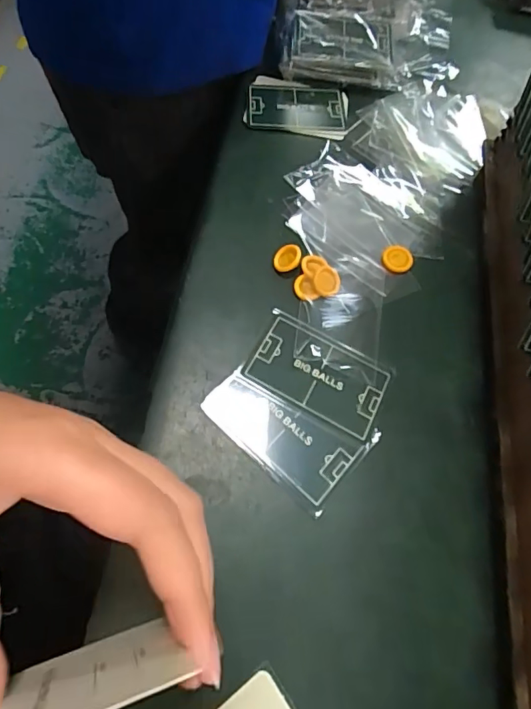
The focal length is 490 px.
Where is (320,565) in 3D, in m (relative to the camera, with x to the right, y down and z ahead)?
(0.028, 0.107, 0.273)

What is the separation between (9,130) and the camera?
1376 millimetres

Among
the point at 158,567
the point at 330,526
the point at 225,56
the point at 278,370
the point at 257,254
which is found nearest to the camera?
the point at 158,567

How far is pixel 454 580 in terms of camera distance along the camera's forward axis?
0.869 ft

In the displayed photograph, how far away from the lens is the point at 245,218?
13.73 inches

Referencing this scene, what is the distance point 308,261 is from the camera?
1.092 ft

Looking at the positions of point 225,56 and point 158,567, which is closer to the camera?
point 158,567

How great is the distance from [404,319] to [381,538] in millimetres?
137

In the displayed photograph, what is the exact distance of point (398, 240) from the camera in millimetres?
356

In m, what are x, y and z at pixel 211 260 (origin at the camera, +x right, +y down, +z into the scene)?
(-0.038, -0.067, 0.334)

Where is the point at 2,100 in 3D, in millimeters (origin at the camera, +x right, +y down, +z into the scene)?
(-808, -781, 1387)

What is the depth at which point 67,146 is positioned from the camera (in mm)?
1348

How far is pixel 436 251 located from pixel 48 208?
117.1 cm

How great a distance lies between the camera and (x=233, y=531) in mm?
277

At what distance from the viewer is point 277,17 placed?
1.391ft

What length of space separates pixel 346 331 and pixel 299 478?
99mm

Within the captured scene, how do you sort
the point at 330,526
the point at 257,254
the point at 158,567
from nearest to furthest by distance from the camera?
the point at 158,567 → the point at 330,526 → the point at 257,254

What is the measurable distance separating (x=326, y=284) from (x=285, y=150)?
0.127 metres

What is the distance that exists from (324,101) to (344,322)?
0.717 ft

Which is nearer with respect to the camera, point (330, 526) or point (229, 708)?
point (229, 708)

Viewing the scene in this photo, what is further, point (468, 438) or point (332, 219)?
point (332, 219)

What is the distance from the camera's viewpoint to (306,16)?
0.420 meters

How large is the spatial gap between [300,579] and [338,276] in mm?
182
